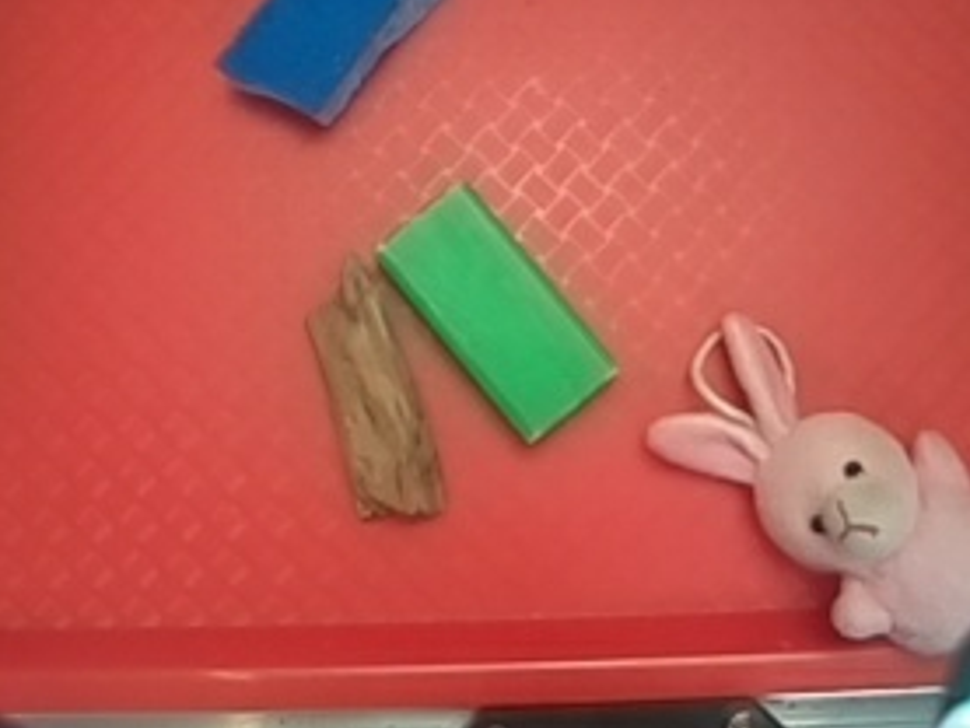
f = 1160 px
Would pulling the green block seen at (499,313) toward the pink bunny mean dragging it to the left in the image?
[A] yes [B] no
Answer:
B
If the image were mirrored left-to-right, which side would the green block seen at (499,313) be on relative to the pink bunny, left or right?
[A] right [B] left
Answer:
A
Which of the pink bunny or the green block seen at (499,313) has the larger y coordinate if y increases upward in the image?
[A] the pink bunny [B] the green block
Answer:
B
